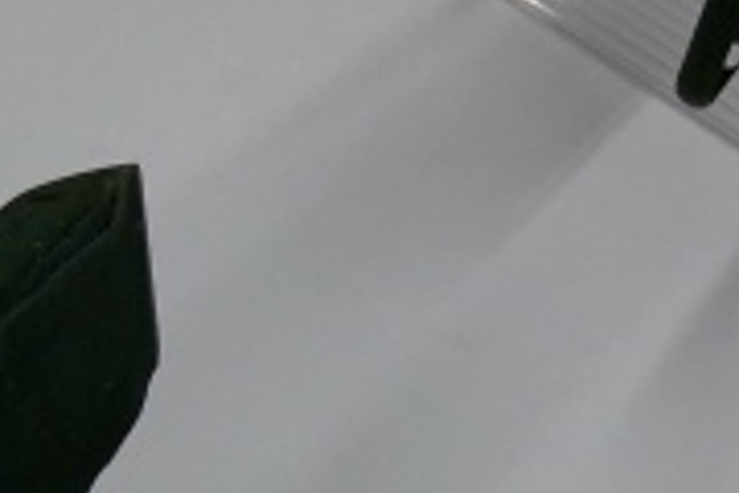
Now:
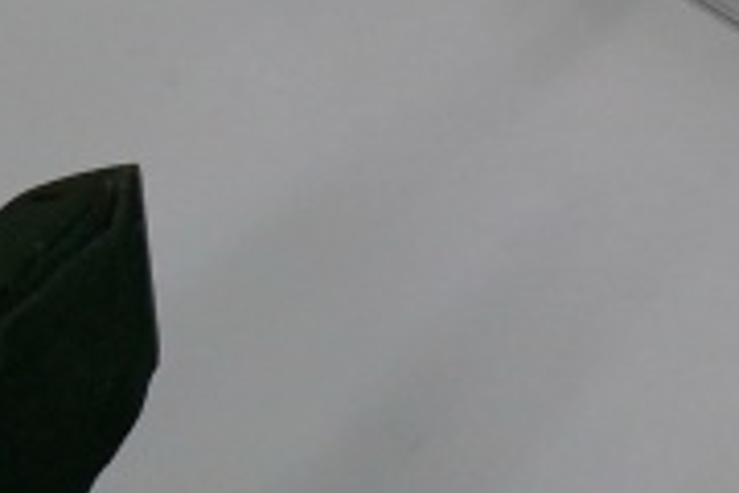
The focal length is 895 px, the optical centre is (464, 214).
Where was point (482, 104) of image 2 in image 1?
[439, 200]
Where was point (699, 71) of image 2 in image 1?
[655, 166]
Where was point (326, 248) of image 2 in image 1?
[278, 350]
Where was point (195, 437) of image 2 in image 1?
out of view
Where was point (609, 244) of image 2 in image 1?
[560, 344]
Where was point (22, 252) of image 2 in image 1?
on the gripper
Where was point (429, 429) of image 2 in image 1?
out of view
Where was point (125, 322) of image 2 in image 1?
on the gripper
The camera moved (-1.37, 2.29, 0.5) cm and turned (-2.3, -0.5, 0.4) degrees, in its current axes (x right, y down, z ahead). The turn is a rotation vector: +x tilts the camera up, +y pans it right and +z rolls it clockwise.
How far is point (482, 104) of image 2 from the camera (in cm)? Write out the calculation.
In image 1: (439, 200)
Lens distortion: small
Corrected for the turn = (439, 200) rotated by (2.3, 0.5, -0.4) degrees = (447, 164)
Shift in y = 164 - 104 = 60 px
Pixels from centre = 164 - 214 = -50 px
Depth = (focal length × move down - pixels from centre × move ahead) / shift = (895 × 2.29 - (-50) × 0.5) / 60 = (2049.55 - (-25)) / 60 = 2074.55 / 60 = 34.6 cm
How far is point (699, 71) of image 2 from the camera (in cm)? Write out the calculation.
In image 1: (655, 166)
Lens distortion: small
Corrected for the turn = (655, 166) rotated by (2.3, 0.5, -0.4) degrees = (663, 128)
Shift in y = 128 - 71 = 57 px
Pixels from centre = 128 - 214 = -86 px
Depth = (focal length × move down - pixels from centre × move ahead) / shift = (895 × 2.29 - (-86) × 0.5) / 57 = (2049.55 - (-43)) / 57 = 2092.55 / 57 = 36.7 cm
